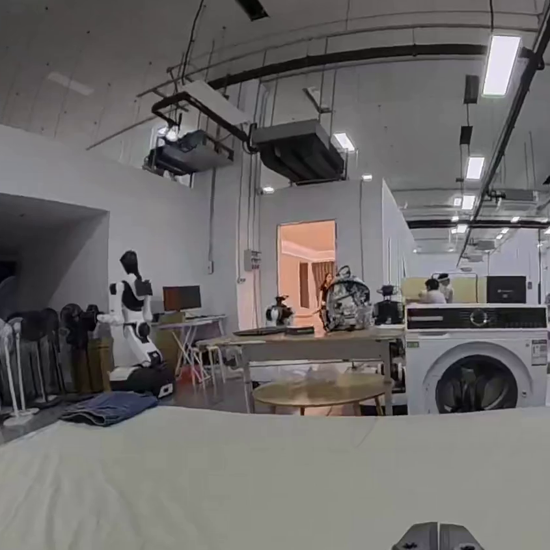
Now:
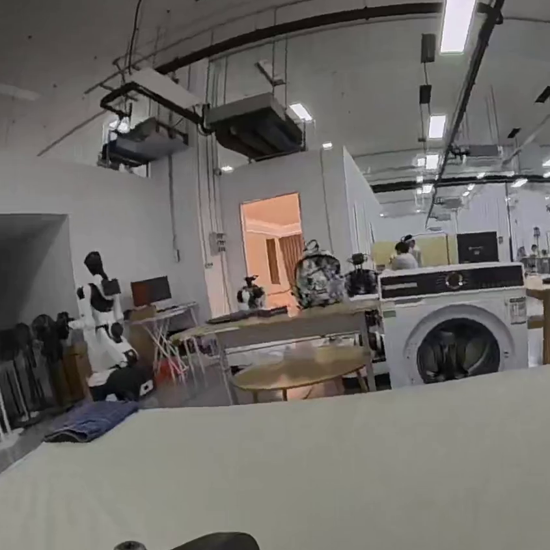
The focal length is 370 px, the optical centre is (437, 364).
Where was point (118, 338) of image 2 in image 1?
[144, 338]
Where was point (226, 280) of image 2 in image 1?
[256, 297]
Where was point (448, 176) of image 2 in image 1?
[482, 218]
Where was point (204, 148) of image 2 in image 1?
[248, 166]
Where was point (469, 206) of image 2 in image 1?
[501, 249]
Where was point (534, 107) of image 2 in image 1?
out of view
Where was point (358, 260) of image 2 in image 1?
[388, 291]
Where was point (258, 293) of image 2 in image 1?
[287, 313]
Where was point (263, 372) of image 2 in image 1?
[283, 389]
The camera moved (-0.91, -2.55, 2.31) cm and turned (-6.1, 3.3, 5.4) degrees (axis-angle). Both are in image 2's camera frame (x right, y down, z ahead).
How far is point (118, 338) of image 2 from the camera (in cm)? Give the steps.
Same point in image 1: (144, 338)
Lens distortion: too large to triangulate
Depth by eye ≈ 286.4 cm
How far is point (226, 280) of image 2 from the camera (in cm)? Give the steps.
Same point in image 1: (256, 297)
Lens distortion: too large to triangulate
Depth by eye ≈ 588.8 cm
